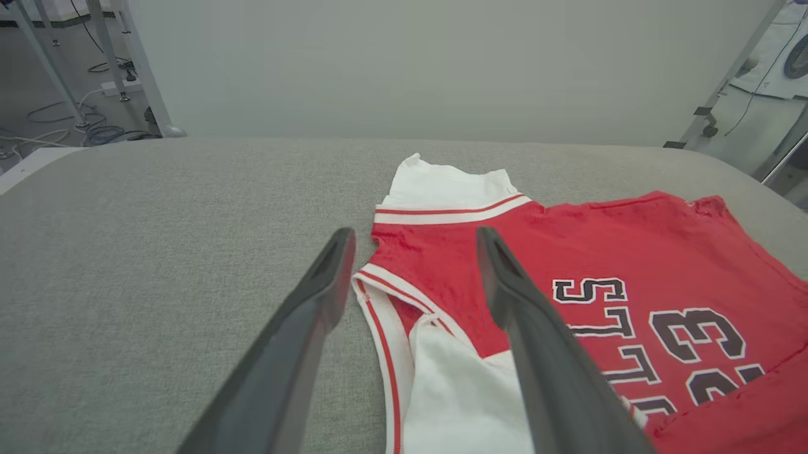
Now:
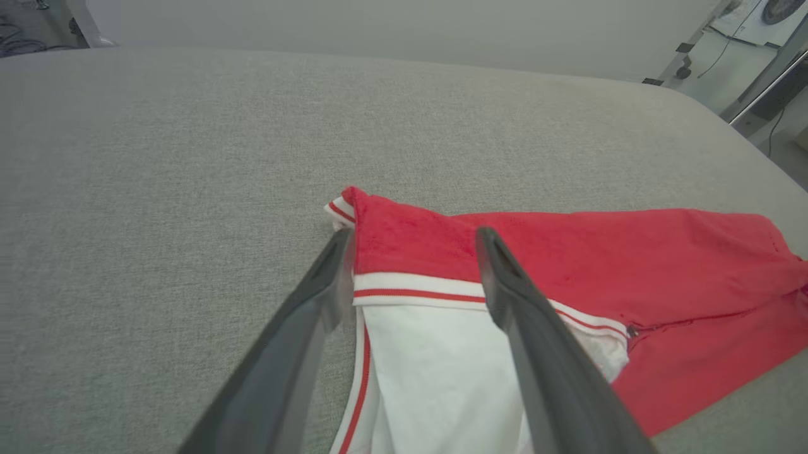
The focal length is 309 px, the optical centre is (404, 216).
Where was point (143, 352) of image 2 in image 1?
[188, 411]
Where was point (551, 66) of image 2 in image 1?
[569, 135]
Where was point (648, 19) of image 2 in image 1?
[660, 88]
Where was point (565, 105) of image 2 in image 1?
[583, 174]
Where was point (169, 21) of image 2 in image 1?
[229, 112]
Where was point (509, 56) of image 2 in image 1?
[527, 129]
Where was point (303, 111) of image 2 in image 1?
[340, 190]
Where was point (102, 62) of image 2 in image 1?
[174, 151]
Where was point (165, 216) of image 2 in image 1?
[217, 284]
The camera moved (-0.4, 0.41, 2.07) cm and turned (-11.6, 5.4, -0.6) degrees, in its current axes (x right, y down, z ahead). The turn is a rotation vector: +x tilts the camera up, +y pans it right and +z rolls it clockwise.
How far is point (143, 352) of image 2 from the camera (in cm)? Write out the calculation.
Same point in image 1: (188, 411)
Lens distortion: too large to triangulate
Estimated depth ≈ 15.5 cm
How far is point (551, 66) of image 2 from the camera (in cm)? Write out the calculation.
Same point in image 1: (569, 135)
Lens distortion: small
Without the rotation = (569, 135) rotated by (11.6, -5.4, 0.6) degrees = (545, 71)
Parallax in x = 545 − 551 = -6 px, too small to triangulate
Estimated depth ≈ 68.9 cm
